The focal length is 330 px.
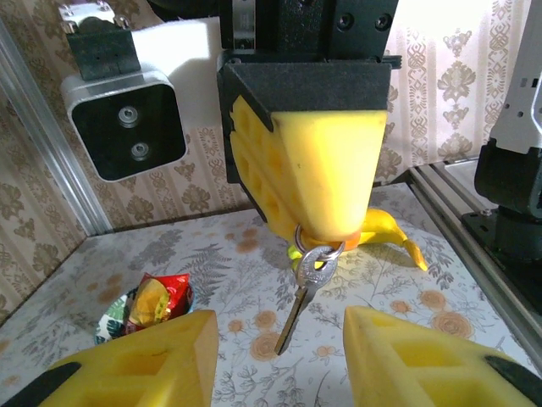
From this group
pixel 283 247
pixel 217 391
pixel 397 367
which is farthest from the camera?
pixel 283 247

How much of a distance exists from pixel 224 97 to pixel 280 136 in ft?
0.146

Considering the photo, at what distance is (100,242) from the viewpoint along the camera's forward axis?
71.5 centimetres

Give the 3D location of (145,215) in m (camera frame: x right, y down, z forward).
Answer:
(-0.308, 0.028, 0.788)

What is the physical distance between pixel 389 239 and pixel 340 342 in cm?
16.5

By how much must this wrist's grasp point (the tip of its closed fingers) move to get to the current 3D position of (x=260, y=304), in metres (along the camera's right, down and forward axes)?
(-0.020, 0.101, 0.349)

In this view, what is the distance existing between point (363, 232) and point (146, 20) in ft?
1.733

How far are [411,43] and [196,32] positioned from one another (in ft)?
1.841

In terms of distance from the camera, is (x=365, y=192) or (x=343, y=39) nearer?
(x=365, y=192)

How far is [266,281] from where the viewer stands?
18.99 inches

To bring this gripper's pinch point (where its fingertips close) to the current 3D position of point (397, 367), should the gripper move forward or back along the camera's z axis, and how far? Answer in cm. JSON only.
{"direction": "back", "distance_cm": 3.3}

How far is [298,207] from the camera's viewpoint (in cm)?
9.6

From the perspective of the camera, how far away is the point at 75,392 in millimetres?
56

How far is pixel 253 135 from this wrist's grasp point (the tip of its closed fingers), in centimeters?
6.1

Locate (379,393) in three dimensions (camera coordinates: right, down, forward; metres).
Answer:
(0.020, 0.037, 0.063)

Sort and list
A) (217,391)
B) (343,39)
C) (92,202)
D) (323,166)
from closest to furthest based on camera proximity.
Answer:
(323,166) → (343,39) → (217,391) → (92,202)

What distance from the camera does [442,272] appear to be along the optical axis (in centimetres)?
41.8

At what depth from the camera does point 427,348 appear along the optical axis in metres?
0.071

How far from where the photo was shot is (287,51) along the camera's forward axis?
0.425ft

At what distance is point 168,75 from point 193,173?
1.958 ft

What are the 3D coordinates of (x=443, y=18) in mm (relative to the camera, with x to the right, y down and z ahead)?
(290, -318, 559)

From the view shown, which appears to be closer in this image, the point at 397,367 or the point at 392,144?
the point at 397,367

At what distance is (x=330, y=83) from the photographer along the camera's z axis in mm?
105

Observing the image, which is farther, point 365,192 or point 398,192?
point 398,192

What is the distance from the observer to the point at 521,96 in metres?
0.318

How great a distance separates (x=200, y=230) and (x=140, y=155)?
1.723 feet

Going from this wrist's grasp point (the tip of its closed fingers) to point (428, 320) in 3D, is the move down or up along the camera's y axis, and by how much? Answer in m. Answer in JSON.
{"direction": "down", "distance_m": 0.094}
